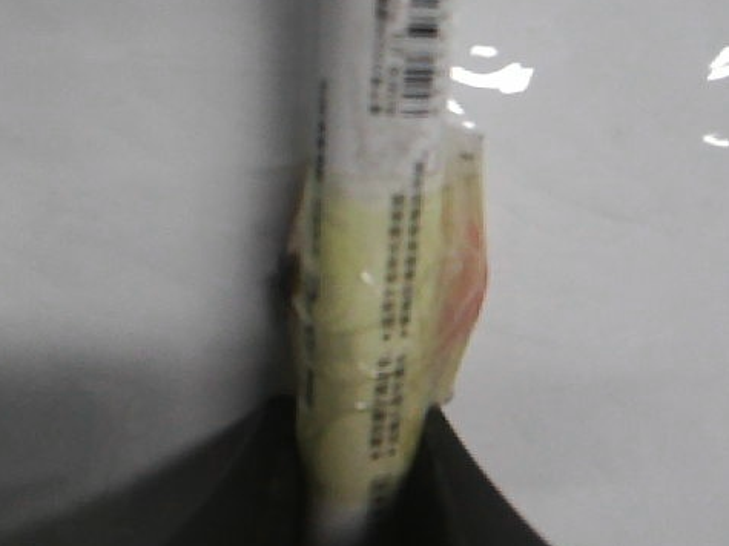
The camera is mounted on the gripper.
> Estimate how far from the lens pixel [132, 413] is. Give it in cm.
11.6 cm
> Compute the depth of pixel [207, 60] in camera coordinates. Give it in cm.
10.0 cm
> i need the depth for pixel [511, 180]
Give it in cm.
11.4 cm
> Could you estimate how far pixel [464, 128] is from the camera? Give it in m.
0.108 m
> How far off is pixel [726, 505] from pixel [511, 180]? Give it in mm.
77 mm
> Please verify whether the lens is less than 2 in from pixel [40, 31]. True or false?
false
